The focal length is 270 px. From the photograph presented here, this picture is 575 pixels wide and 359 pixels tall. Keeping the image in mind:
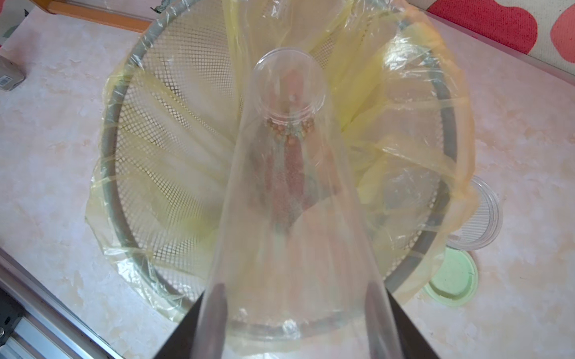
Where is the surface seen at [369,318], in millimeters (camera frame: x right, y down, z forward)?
(29, 46, 101)

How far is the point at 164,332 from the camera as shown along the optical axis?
0.433m

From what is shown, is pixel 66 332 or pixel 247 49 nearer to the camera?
pixel 247 49

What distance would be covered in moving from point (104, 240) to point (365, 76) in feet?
0.673

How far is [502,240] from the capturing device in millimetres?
403

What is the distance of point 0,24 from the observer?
1.781 feet

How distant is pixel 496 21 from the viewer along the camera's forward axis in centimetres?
43.5

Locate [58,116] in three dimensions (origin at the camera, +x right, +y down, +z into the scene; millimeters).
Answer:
(-421, -109, 489)

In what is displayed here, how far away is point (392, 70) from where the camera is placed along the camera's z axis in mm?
175

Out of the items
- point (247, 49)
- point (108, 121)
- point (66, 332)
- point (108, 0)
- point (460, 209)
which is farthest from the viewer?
point (108, 0)

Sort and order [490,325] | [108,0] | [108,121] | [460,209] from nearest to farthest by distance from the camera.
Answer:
1. [460,209]
2. [108,121]
3. [490,325]
4. [108,0]

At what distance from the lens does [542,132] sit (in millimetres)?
413

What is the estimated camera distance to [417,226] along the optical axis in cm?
16.6

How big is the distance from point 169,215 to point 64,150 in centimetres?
41.3

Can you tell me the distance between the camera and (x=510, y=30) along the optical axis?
17.24 inches

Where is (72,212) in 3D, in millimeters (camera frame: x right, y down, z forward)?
(-363, 50, 468)

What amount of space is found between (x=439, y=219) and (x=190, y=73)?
0.214m

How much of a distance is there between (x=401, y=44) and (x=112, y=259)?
0.220 m

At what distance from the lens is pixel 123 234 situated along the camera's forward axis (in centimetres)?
17.1

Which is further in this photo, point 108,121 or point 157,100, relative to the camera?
point 157,100

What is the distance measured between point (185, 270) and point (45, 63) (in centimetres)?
57.1

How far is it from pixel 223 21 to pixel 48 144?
18.57 inches

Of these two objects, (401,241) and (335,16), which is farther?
(335,16)
